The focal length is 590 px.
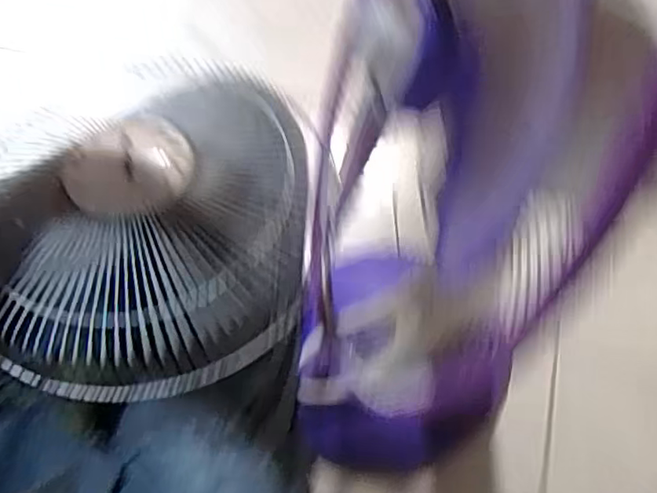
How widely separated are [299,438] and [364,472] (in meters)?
0.079

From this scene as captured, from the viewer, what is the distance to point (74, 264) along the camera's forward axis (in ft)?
1.504

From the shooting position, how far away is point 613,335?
62.3cm

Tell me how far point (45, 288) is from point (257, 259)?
0.164m

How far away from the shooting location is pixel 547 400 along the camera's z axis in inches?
24.92

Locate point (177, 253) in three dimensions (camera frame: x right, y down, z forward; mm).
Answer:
(-117, 5, 458)

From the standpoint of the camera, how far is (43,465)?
429mm

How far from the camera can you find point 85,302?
44.8cm

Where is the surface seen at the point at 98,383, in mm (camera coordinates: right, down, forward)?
(-180, 107, 459)

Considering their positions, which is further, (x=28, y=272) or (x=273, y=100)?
(x=273, y=100)

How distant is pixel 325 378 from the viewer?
618 mm

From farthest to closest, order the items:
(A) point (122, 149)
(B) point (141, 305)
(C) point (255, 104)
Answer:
(C) point (255, 104) > (A) point (122, 149) > (B) point (141, 305)

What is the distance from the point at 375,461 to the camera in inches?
24.43

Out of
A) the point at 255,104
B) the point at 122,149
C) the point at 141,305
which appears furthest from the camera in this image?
the point at 255,104

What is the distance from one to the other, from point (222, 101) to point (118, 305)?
241 millimetres

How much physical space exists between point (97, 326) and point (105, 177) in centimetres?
12.6

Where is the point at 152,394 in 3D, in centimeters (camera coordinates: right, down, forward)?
(-13.7, 11.5, 45.5)

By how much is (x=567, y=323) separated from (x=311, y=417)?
293mm

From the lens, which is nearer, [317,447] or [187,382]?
[187,382]

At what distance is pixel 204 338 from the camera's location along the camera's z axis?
0.443m

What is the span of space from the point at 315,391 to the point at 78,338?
260mm

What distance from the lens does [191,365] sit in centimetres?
45.4
